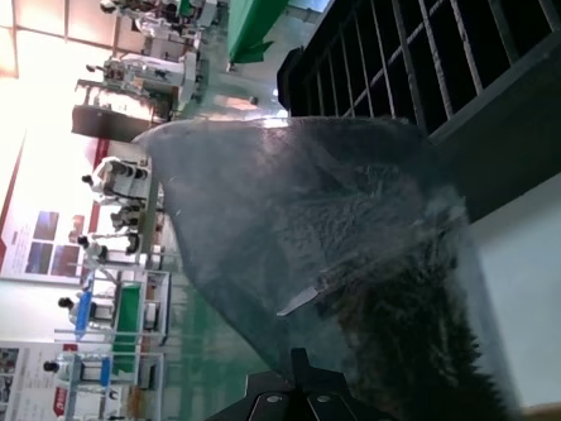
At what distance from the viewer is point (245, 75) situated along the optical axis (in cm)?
471.2

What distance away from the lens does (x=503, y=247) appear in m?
0.530

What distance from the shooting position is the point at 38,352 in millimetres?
7282

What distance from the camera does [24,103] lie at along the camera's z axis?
331.25 inches

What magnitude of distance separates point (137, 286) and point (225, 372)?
3007mm

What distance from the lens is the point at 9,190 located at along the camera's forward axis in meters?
7.866

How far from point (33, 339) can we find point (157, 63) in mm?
4416

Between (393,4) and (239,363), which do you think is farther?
(239,363)

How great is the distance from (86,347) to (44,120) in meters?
4.082

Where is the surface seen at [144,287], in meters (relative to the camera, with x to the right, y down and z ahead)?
(-1.872, 1.057, 6.873)

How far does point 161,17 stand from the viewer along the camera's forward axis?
19.903 feet

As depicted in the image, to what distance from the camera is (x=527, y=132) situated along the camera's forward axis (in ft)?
1.318

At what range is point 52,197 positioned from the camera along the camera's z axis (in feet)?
26.458

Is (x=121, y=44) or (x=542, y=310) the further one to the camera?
(x=121, y=44)

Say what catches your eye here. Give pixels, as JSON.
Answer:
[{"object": "graphics card", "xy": [378, 261]}]

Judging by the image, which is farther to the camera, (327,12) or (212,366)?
(212,366)

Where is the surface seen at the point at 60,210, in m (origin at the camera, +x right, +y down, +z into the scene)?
(-3.600, -0.003, 8.035)

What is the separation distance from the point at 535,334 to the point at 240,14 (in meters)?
1.719
